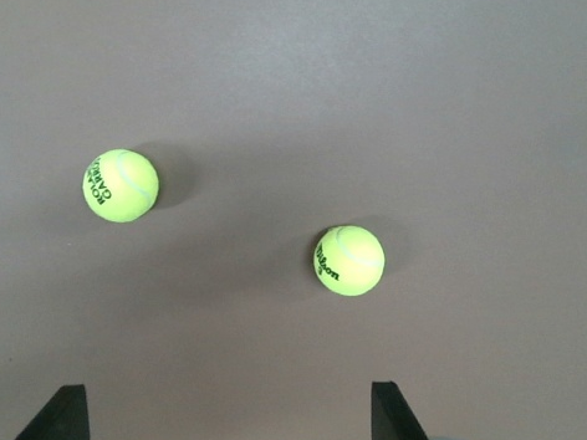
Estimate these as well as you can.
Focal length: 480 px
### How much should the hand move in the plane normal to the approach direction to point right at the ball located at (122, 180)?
10.9 centimetres left, 6.1 centimetres up.

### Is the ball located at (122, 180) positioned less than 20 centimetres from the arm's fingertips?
No.

